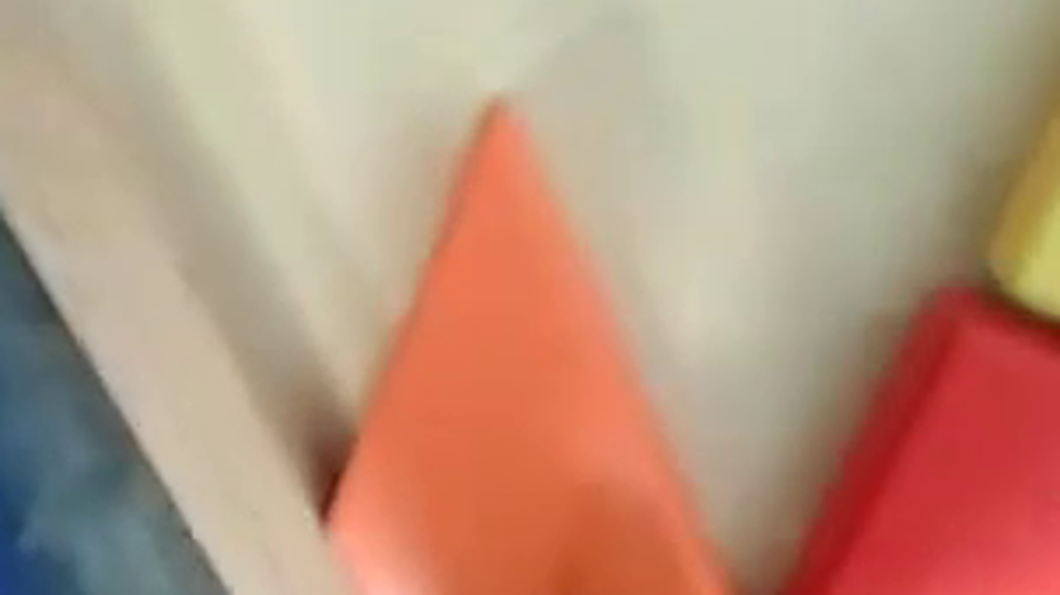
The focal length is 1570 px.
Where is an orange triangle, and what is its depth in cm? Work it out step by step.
Location: (512, 484)
Edges: (329, 525), (641, 390)
Span in pixels = √((641 − 329)² + (525 − 390)²) = 340 px
Real span ≈ 2.6 cm
Depth = focal length × real span ÷ span in pixels = 1570 × 2.6 ÷ 340 = 12.0 cm
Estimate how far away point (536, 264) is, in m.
0.110
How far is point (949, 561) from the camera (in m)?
0.117
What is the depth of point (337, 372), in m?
0.119
